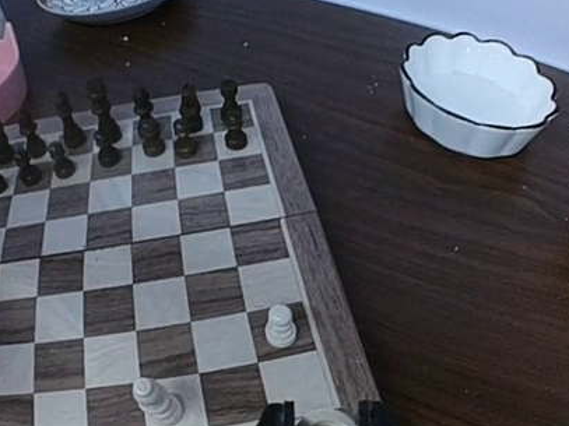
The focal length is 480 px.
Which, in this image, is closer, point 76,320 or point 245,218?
point 76,320

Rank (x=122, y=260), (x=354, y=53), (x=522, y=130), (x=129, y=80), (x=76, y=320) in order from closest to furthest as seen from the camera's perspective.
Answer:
(x=76, y=320) < (x=122, y=260) < (x=522, y=130) < (x=129, y=80) < (x=354, y=53)

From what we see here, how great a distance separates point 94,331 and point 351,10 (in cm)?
45.4

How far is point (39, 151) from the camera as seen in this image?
32.4 centimetres

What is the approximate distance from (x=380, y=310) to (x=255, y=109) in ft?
0.589

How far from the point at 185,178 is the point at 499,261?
0.220 meters

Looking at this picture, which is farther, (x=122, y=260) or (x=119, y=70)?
(x=119, y=70)

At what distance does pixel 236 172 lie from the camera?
1.039 feet

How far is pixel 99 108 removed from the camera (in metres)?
0.314

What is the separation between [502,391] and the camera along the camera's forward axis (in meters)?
0.241

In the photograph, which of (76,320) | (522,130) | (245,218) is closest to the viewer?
(76,320)

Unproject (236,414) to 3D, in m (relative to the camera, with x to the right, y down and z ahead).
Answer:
(-0.024, 0.098, 0.217)

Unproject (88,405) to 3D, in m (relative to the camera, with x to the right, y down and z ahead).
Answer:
(-0.100, 0.099, 0.216)

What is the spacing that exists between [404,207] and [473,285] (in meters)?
0.076

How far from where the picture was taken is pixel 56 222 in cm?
28.8

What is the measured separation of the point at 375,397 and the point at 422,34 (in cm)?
41.3

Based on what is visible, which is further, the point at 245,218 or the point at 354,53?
the point at 354,53

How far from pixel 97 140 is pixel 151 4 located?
0.849 feet

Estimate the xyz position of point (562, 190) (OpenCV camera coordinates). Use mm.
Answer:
(225, -15, 339)

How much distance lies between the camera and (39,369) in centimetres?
22.6

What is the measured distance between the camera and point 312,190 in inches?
13.37

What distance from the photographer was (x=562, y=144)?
37.4 centimetres

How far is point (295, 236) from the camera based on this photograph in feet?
0.928
